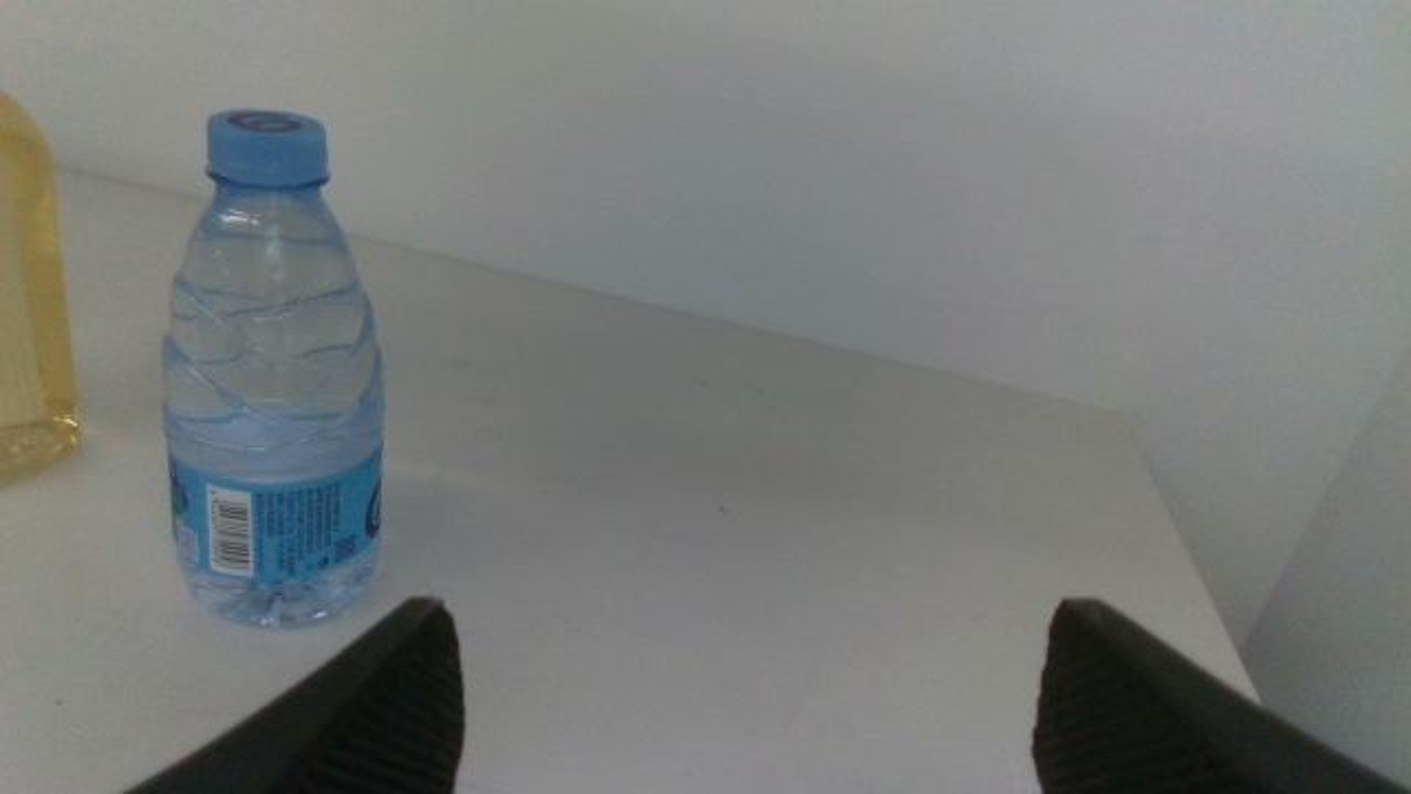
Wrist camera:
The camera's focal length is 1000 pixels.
approx. length of the bottle located at (272, 360) (centimetres): 16.7
depth of the blue cap located at (267, 146) (centimetres): 28.2
the bottle located at (272, 360) distance from the blue cap located at (267, 146) (centimetres): 6.3
